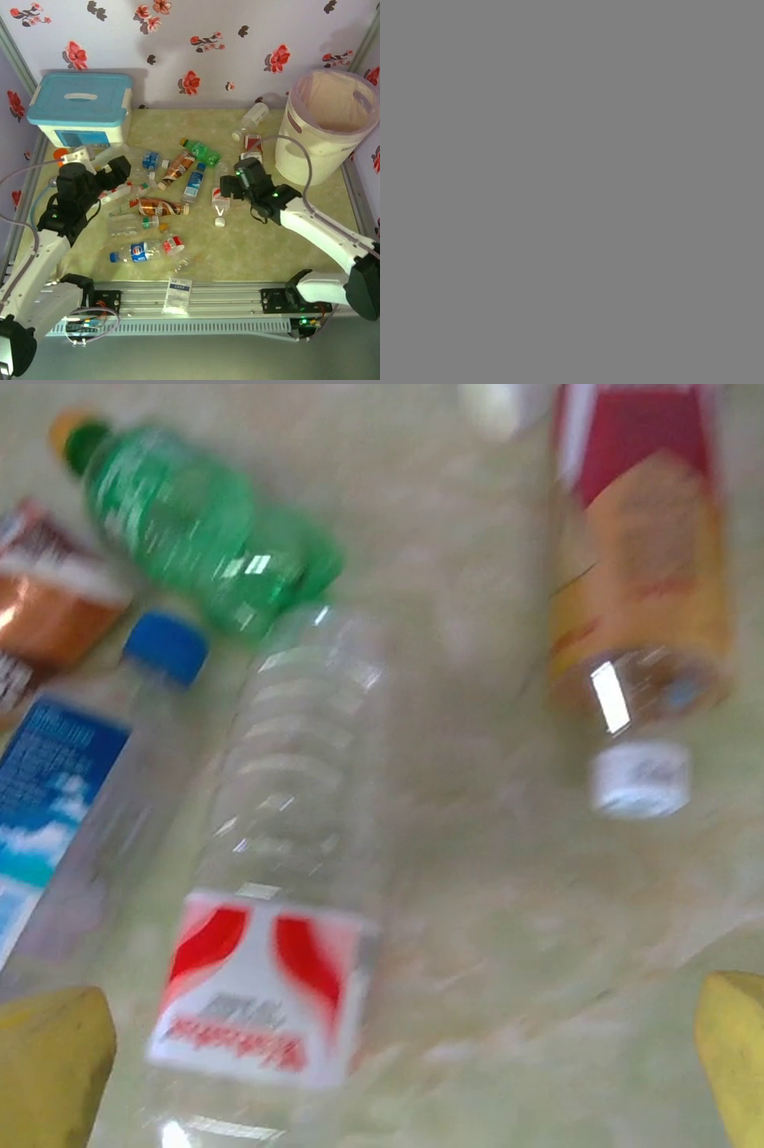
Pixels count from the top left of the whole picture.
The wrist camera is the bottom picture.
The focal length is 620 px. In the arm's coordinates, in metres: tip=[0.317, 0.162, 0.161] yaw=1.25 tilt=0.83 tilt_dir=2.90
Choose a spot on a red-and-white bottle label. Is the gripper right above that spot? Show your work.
Red-and-white bottle label: pixel (262, 995)
Going straight down, the gripper lands at: (437, 1019)
Offset right in the image ~ -0.047 m
Offset up in the image ~ 0.006 m
Image right, in the arm's axes = (cos(yaw), sin(yaw)) = (cos(1.25), sin(1.25)) = (0.315, 0.949)
Image up, in the arm's axes = (-sin(yaw), cos(yaw)) = (-0.949, 0.315)
Move = offset right * image right + offset up * image up = -0.047 * (0.315, 0.949) + 0.006 * (-0.949, 0.315) = (-0.020, -0.043) m
Target = tip + move = (0.317, 0.162) + (-0.020, -0.043) = (0.297, 0.119) m
Length of the move = sqrt((-0.020)**2 + (-0.043)**2) = 0.047 m
Lined up (within 0.02 m)? 0.047 >= 0.02, so no
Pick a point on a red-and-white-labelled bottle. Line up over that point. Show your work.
Red-and-white-labelled bottle: pixel (277, 941)
Going straight down, the gripper lands at: (437, 1019)
Offset right in the image ~ -0.043 m
Offset up in the image ~ 0.022 m
Image right, in the arm's axes = (cos(yaw), sin(yaw)) = (cos(1.25), sin(1.25)) = (0.315, 0.949)
Image up, in the arm's axes = (-sin(yaw), cos(yaw)) = (-0.949, 0.315)
Move = offset right * image right + offset up * image up = -0.043 * (0.315, 0.949) + 0.022 * (-0.949, 0.315) = (-0.034, -0.034) m
Target = tip + move = (0.317, 0.162) + (-0.034, -0.034) = (0.283, 0.128) m
Length of the move = sqrt((-0.034)**2 + (-0.034)**2) = 0.048 m
Lined up before moving (within 0.02 m)? 0.048 >= 0.02, so no
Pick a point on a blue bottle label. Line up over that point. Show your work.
Blue bottle label: pixel (13, 816)
Going straight down, the gripper lands at: (437, 1019)
Offset right in the image ~ -0.137 m
Offset up in the image ~ 0.065 m
Image right, in the arm's axes = (cos(yaw), sin(yaw)) = (cos(1.25), sin(1.25)) = (0.315, 0.949)
Image up, in the arm's axes = (-sin(yaw), cos(yaw)) = (-0.949, 0.315)
Move = offset right * image right + offset up * image up = -0.137 * (0.315, 0.949) + 0.065 * (-0.949, 0.315) = (-0.105, -0.110) m
Target = tip + move = (0.317, 0.162) + (-0.105, -0.110) = (0.212, 0.052) m
Length of the move = sqrt((-0.105)**2 + (-0.110)**2) = 0.152 m
Lined up before moving (within 0.02 m)? 0.152 >= 0.02, so no
